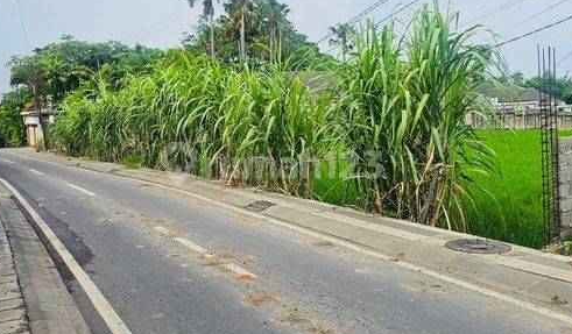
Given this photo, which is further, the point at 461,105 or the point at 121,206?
the point at 121,206

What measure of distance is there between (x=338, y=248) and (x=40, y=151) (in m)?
38.1

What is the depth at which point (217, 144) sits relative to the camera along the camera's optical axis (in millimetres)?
13613

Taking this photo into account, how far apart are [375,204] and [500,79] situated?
2.49 meters

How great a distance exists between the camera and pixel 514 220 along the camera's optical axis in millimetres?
7720

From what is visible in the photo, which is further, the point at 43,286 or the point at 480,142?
the point at 480,142

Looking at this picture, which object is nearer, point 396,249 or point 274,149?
point 396,249

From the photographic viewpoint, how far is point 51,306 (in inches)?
193

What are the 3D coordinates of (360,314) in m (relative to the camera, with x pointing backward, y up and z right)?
(-4.71, -1.26, 0.63)

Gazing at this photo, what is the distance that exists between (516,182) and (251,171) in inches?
210

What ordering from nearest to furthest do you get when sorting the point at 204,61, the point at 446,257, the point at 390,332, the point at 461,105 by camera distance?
the point at 390,332
the point at 446,257
the point at 461,105
the point at 204,61

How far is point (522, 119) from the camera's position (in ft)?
143

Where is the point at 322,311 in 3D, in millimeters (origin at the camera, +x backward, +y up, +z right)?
(-4814, -1254, 313)

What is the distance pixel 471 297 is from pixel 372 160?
3.25 m

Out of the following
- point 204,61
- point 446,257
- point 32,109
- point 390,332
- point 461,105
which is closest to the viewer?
point 390,332

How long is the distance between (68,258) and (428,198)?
15.9 ft

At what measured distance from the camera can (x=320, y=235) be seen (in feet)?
25.3

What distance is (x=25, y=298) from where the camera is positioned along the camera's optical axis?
16.5ft

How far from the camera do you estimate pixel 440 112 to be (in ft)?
24.8

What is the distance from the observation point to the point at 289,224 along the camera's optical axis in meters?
8.65

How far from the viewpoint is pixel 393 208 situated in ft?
27.3

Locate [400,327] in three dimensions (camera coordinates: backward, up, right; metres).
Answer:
(-4.42, -1.28, 0.91)

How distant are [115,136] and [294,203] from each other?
45.3 feet
